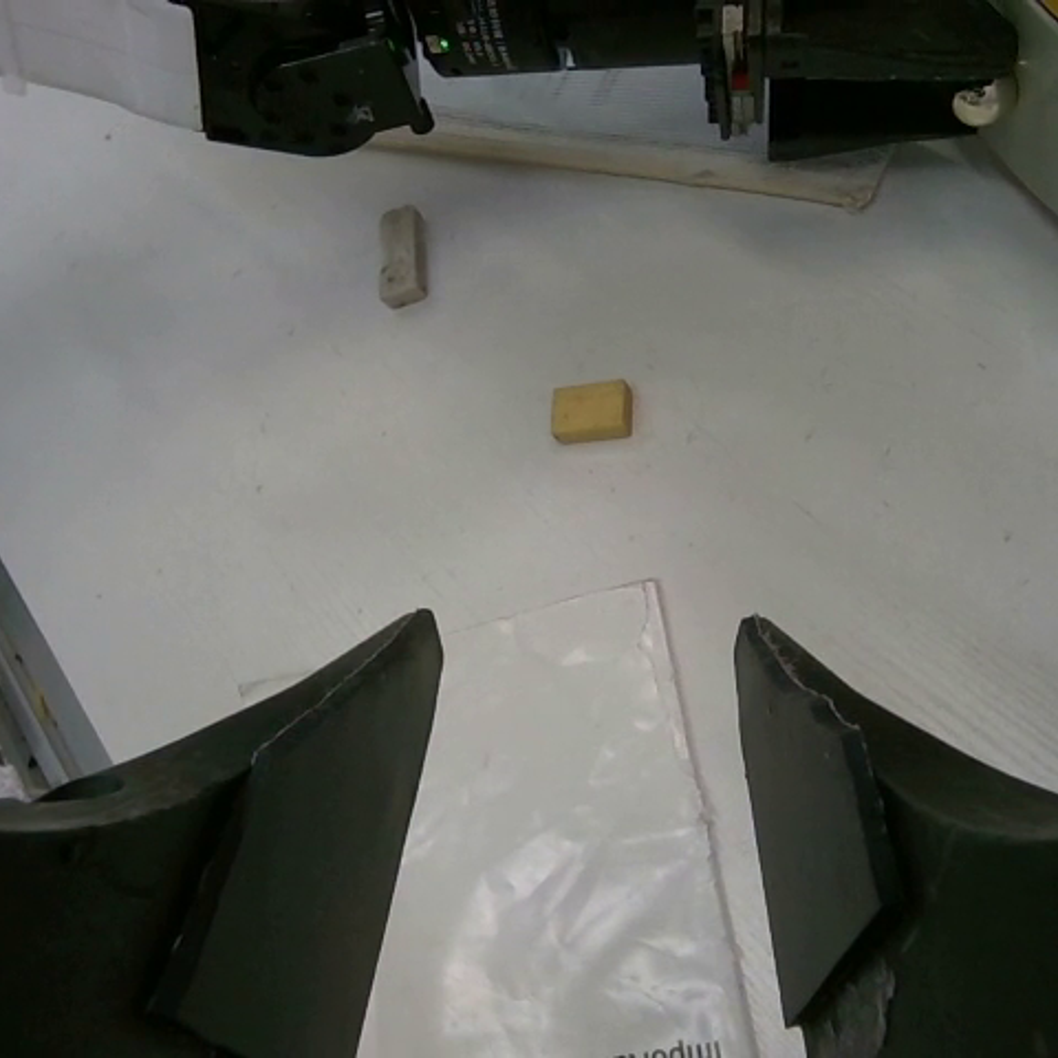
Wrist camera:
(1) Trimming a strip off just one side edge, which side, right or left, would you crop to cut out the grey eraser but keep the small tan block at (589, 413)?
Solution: left
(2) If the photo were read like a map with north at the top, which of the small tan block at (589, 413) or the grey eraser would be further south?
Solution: the small tan block
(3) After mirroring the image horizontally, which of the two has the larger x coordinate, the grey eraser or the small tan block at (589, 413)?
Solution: the grey eraser
